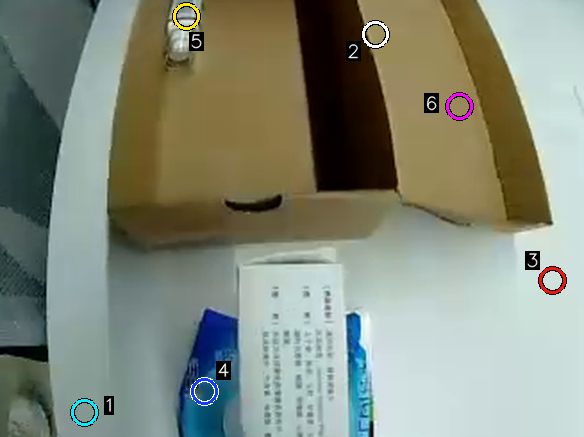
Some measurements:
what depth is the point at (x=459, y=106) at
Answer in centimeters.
28.4
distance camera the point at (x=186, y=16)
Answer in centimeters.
29.8
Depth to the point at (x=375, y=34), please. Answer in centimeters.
23.2
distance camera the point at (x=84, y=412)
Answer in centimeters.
22.0
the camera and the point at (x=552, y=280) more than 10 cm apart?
yep
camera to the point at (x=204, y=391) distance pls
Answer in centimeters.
20.5
